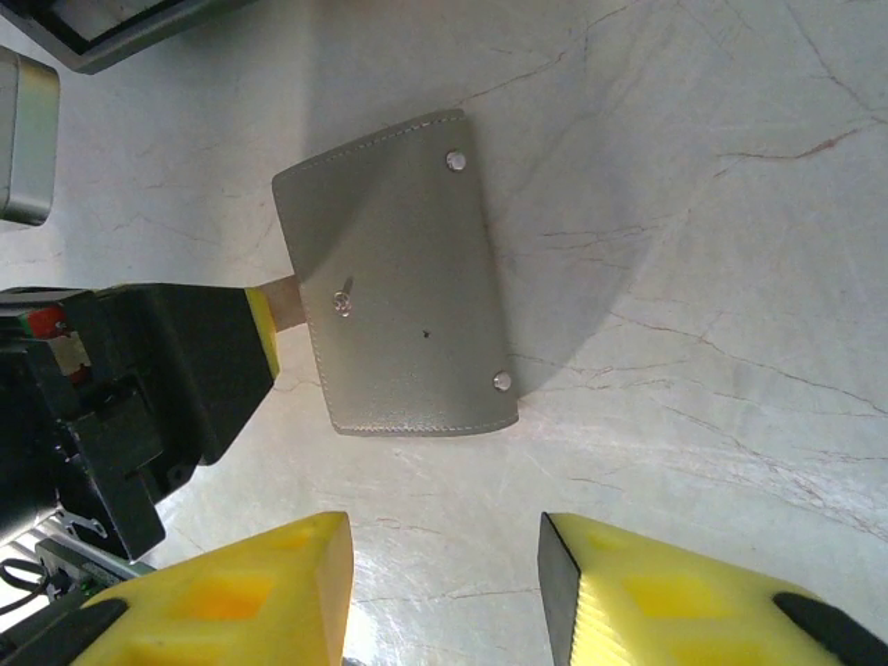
Q: What is the current distance between the fingertips and the card holder @ (403, 278), in mm? Digits only.
A: 109
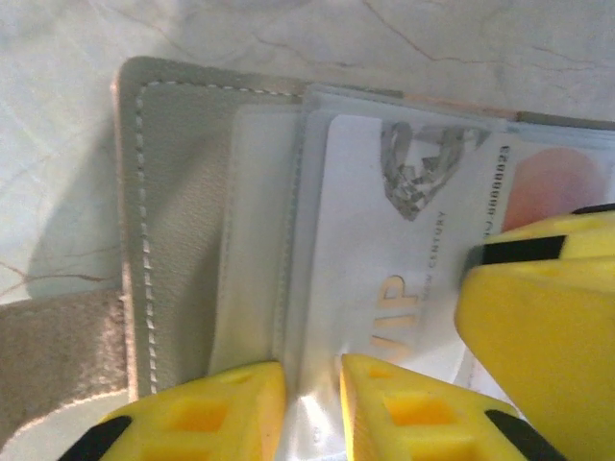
Q: What is the current distance between the fingertips and the card holder @ (183, 221), in mm? Digits only.
A: 50
